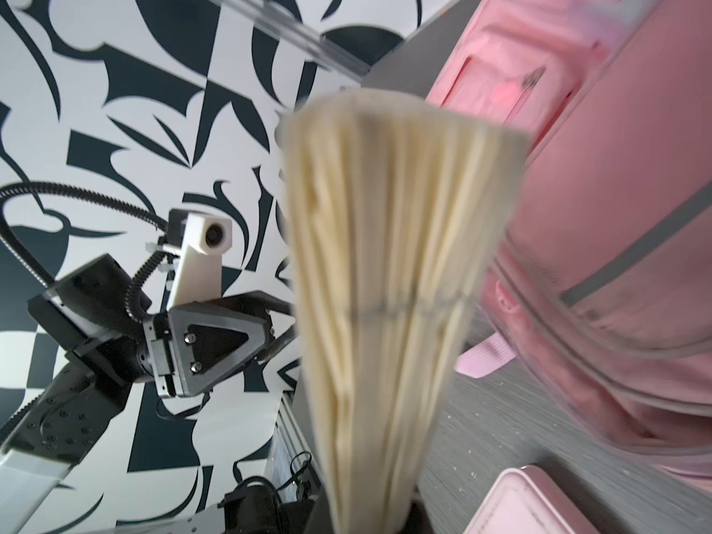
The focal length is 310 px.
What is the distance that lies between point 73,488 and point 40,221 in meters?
0.485

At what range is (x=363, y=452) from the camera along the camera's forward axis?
63 mm

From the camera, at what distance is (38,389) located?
0.570 metres

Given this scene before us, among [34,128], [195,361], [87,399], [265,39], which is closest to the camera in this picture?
[195,361]

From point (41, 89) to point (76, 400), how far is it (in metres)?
0.511

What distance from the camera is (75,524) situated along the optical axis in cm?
64.2

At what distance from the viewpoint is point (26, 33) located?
0.509 m

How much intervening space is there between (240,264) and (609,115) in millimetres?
655

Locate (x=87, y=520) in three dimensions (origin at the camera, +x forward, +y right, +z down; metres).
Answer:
(0.649, -0.541, 0.480)

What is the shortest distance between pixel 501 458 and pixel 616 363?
15.0 cm

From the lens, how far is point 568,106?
0.684ft

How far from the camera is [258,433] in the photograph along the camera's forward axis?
0.767 m

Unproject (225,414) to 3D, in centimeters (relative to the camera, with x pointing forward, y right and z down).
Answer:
(72.8, -29.7, 31.7)

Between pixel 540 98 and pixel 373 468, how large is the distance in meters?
0.263

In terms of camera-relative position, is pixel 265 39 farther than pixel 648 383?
Yes

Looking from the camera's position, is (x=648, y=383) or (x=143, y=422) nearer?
(x=648, y=383)

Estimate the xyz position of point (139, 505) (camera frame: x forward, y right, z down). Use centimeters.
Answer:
(68.4, -46.1, 47.8)

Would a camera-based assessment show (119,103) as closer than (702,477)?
No

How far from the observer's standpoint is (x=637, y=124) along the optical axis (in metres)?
0.171

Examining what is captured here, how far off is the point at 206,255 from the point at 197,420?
1.889ft

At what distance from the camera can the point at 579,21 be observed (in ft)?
0.713

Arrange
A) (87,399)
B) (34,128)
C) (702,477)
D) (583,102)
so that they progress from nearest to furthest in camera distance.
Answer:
(702,477) < (583,102) < (87,399) < (34,128)

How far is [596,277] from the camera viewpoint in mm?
172
